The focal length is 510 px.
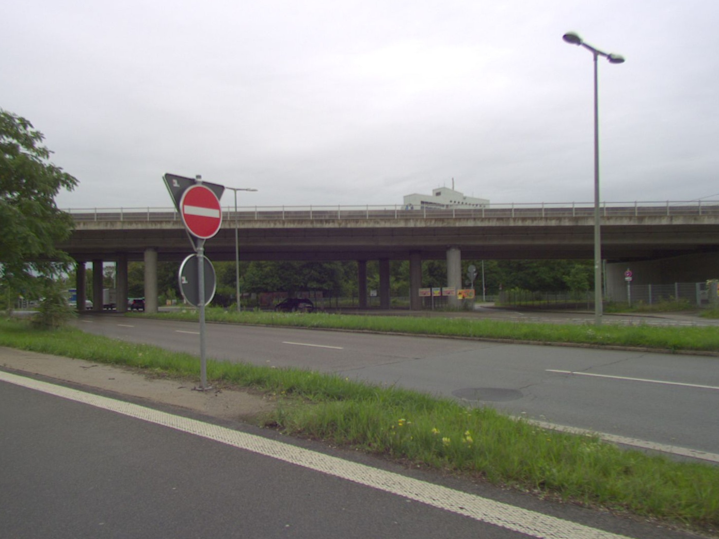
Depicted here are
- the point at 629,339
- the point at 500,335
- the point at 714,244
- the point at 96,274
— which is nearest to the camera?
the point at 629,339

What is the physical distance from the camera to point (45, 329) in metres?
23.0

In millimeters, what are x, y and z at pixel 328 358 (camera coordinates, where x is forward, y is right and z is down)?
(12793, -795, 2161)

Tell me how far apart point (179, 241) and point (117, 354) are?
112 feet

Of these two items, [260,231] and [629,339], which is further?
[260,231]

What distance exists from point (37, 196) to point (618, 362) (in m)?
23.9

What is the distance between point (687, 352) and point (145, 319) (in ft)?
111

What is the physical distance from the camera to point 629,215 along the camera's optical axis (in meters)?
42.4

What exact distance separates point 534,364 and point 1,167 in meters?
19.7

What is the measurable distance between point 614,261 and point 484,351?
66.1m

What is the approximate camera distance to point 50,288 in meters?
20.6

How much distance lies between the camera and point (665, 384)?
865 centimetres

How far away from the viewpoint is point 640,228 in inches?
1781

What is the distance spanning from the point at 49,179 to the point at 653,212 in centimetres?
4306

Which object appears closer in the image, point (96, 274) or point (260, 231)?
point (260, 231)

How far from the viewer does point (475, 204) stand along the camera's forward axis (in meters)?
42.4

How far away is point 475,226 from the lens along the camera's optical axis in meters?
42.1

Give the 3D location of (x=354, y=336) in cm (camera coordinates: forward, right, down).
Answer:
(1878, -21, 235)

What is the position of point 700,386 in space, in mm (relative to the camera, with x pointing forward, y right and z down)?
(8352, 5098, 1721)

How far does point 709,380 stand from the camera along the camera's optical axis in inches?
349

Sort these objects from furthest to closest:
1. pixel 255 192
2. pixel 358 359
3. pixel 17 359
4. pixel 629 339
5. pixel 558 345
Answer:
1. pixel 255 192
2. pixel 558 345
3. pixel 629 339
4. pixel 358 359
5. pixel 17 359

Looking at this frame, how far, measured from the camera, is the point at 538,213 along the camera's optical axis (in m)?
43.7

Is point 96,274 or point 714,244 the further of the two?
point 96,274
